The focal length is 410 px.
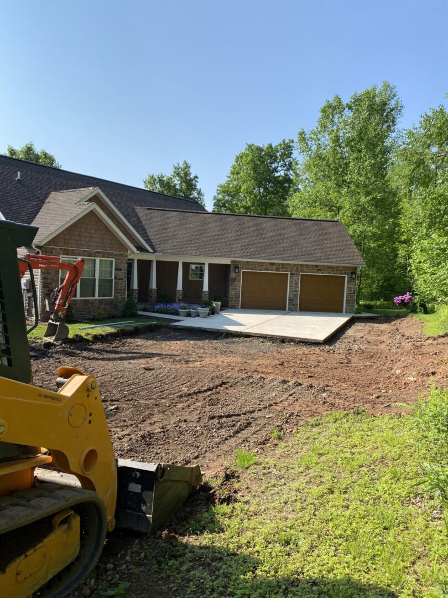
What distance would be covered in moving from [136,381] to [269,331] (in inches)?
304

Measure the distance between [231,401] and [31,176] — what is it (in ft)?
61.1

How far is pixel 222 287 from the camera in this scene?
24750 millimetres

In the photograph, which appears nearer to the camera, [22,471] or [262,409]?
[22,471]

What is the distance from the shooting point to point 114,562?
3.38 metres

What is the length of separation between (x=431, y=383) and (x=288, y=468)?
13.6 ft

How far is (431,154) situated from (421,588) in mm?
32590

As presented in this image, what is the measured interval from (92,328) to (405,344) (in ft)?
35.3

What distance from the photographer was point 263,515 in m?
3.92

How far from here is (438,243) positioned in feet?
57.2

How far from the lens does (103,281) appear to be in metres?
18.4

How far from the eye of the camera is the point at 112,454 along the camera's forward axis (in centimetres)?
332

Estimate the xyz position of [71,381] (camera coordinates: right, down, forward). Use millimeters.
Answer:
(-1134, 611, 3072)

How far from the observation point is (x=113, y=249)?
18.6m

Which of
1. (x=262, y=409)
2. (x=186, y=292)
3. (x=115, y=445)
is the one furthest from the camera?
(x=186, y=292)

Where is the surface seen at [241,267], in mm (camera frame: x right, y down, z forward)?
(989, -1774, 23438)

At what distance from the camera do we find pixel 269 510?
3.99 meters

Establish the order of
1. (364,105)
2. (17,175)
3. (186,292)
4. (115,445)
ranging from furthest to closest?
(364,105) → (186,292) → (17,175) → (115,445)

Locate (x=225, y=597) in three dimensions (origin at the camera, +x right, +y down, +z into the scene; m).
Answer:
(0.01, 2.14, 2.96)

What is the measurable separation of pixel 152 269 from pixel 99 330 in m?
8.75

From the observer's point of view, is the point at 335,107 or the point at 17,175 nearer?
the point at 17,175

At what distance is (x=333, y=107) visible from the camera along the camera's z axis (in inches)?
1391

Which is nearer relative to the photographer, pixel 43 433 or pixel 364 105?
pixel 43 433
